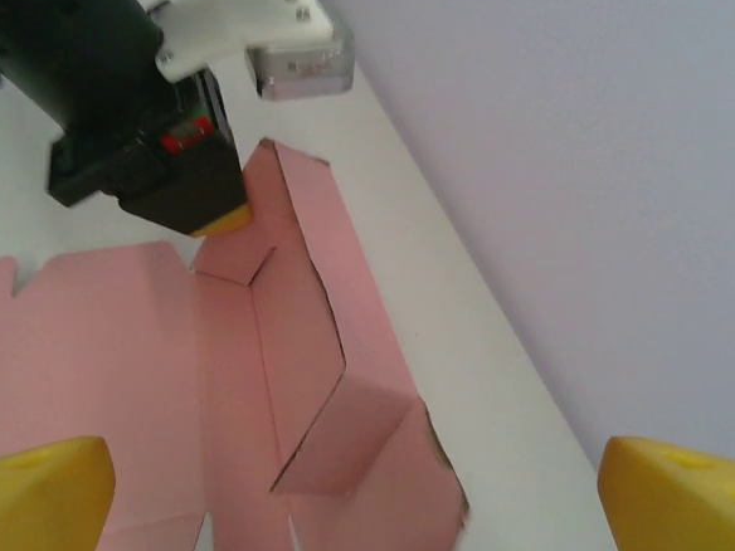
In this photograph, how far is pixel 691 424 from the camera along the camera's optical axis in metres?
0.55

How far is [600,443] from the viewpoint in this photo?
2.025 feet

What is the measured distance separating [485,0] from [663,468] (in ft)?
2.19

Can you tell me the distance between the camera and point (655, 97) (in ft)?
1.67

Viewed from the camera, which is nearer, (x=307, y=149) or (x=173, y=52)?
(x=173, y=52)

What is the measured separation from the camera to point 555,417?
23.23 inches

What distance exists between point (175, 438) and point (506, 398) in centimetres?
37.1

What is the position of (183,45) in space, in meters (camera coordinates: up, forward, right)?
(0.091, 0.190, -0.073)

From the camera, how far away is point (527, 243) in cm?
64.2

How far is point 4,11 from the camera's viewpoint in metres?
0.15

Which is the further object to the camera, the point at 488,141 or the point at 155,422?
the point at 488,141

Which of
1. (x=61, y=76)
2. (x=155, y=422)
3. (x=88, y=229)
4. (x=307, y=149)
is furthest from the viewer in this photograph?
(x=307, y=149)

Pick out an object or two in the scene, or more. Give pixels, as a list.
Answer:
- paper box (267, 346)

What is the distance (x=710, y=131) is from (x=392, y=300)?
35.4 cm

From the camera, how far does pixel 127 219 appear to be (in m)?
0.38

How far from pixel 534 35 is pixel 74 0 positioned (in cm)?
55.1

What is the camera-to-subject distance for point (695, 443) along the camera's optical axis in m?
0.55

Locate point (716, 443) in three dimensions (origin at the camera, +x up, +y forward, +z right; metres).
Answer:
(-0.180, 0.531, 0.374)
